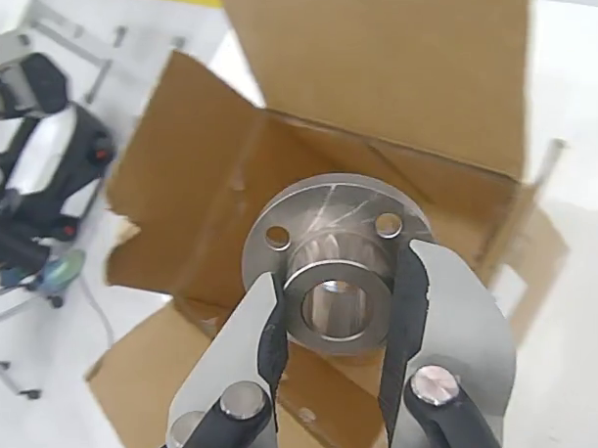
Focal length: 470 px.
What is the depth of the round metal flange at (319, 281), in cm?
13.2
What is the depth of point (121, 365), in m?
0.48
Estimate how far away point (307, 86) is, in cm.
41.2
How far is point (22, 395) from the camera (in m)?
2.31
